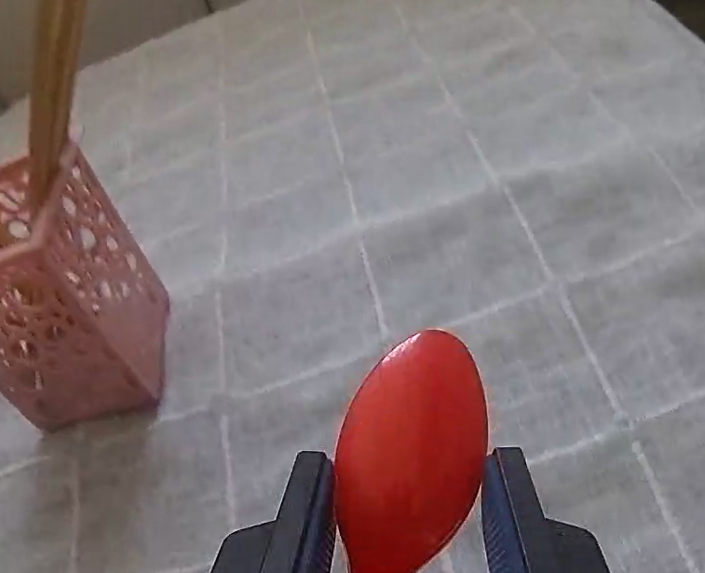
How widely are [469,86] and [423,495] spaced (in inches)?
13.28

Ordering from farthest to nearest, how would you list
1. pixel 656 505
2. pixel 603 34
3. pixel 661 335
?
pixel 603 34
pixel 661 335
pixel 656 505

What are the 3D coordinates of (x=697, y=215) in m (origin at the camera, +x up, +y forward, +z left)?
(0.030, 0.264, -0.143)

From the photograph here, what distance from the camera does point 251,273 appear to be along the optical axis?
12.74 inches

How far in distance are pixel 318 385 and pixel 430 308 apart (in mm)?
54

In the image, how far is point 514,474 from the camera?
3.54 inches

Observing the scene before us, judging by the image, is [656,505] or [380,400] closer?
[380,400]

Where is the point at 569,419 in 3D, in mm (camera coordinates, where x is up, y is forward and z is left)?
(-45, 224, -73)

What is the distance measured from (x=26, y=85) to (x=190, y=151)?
729 mm

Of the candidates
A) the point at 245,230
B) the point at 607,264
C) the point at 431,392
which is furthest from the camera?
the point at 245,230

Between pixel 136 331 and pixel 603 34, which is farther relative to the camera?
pixel 603 34

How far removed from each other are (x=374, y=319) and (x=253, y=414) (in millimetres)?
62

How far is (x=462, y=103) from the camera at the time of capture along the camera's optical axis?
0.380 m

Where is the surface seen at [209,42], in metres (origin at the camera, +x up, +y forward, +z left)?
(0.203, 0.550, 0.123)

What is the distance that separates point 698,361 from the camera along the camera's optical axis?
0.727 feet

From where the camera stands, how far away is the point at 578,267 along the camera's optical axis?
266 millimetres

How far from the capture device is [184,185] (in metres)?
0.405

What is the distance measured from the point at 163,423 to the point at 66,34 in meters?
0.156

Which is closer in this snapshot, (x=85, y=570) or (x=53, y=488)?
(x=85, y=570)

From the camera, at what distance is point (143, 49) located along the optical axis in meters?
0.589

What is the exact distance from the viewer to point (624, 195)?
28.4cm

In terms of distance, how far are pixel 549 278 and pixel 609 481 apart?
3.59 inches

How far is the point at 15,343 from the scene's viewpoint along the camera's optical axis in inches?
9.85
